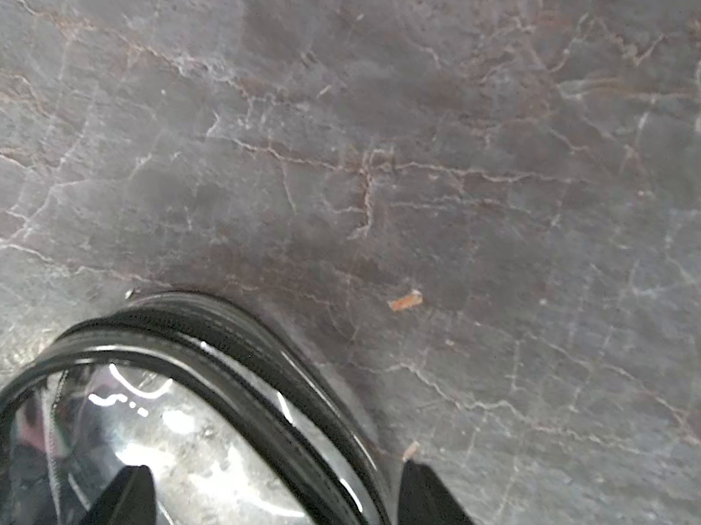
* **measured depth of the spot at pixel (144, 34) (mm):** 120
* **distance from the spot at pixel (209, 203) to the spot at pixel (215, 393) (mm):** 53
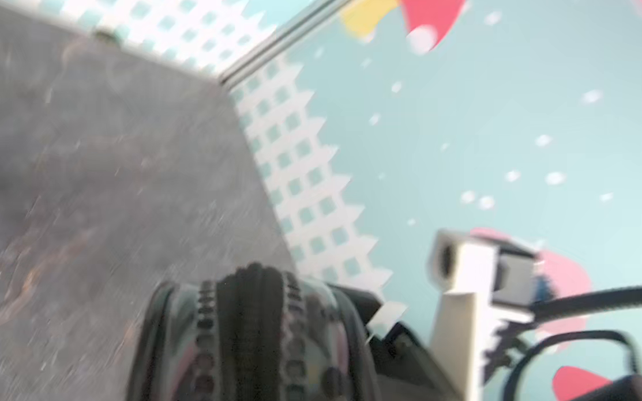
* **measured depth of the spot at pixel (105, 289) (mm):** 366
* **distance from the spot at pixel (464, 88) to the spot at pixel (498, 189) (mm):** 167
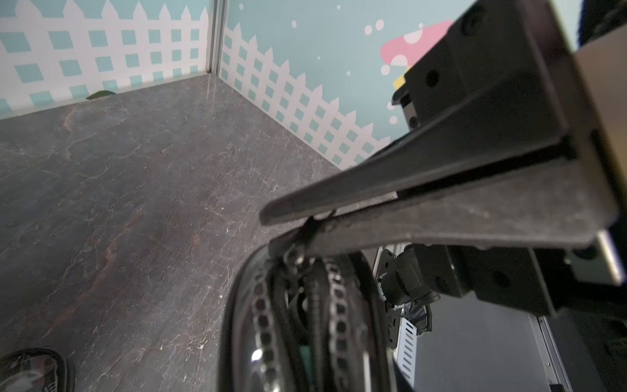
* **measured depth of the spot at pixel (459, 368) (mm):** 447
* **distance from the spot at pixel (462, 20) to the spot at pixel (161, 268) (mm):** 428
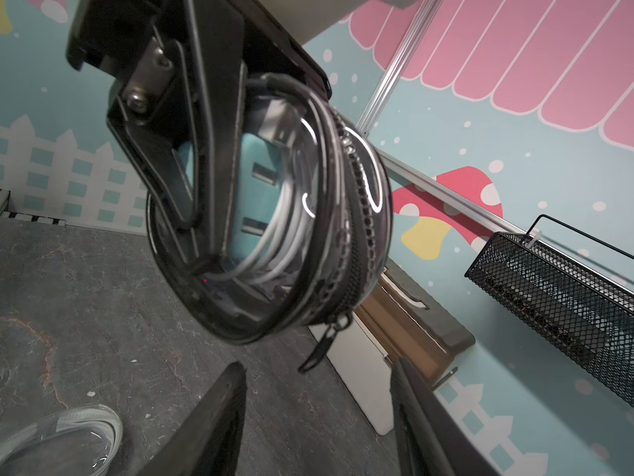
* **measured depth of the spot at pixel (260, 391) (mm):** 458
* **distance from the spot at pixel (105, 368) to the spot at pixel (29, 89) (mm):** 471
